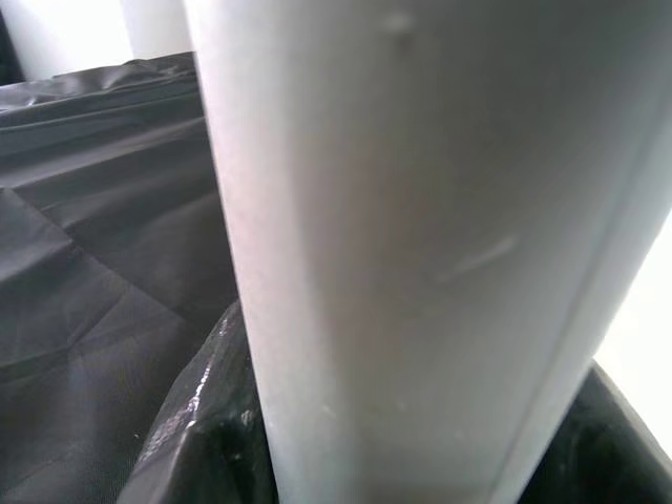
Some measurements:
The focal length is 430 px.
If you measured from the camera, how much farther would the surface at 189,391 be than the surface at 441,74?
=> 0.8 inches
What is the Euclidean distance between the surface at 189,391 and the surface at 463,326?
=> 1.6 inches
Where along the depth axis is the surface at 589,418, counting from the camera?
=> 2.5 inches
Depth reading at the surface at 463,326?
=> 2.1 inches
